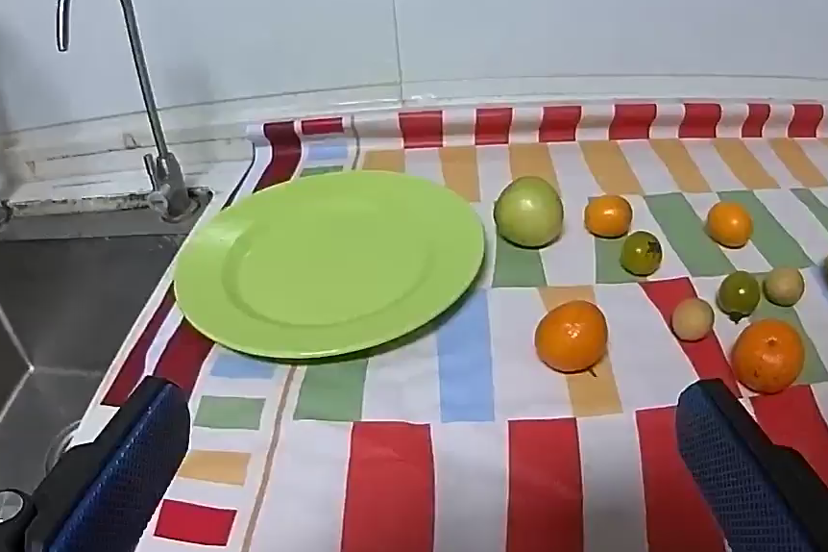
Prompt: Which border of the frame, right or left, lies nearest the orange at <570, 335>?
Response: right

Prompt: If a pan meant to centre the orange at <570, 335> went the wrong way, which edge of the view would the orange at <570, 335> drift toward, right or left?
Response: right

